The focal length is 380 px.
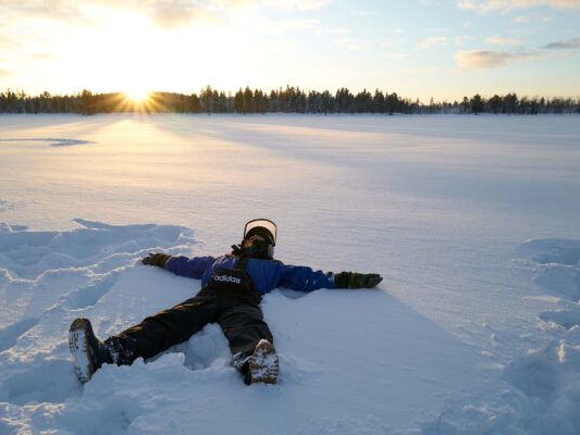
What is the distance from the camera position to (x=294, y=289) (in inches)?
142

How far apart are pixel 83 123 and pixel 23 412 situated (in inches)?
2026

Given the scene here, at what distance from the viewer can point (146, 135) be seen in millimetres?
27899

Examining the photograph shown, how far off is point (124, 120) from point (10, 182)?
189 ft

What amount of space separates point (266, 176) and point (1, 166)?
767cm

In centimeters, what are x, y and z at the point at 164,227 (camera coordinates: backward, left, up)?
(-538, 178, -15)

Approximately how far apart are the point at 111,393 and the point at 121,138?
24.4 m

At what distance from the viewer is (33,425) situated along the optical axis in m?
1.99

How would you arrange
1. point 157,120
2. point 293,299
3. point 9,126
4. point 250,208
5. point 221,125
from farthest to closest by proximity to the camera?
point 157,120 → point 221,125 → point 9,126 → point 250,208 → point 293,299

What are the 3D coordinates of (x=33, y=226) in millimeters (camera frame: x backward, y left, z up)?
(-5251, 3581, -129)

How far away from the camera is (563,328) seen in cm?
293

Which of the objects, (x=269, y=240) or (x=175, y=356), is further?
(x=269, y=240)

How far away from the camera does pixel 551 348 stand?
104 inches

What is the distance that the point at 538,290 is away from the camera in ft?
11.8

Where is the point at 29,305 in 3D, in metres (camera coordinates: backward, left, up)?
(-3.29, 2.27, -0.77)

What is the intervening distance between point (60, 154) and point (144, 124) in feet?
116

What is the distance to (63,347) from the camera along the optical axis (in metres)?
2.66

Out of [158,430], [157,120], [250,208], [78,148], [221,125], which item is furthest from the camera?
[157,120]

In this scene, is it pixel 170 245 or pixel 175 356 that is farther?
pixel 170 245

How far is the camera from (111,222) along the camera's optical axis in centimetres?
553

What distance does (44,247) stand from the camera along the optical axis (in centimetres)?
461

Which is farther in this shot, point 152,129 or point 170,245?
point 152,129

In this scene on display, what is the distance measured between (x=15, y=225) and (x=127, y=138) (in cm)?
2053
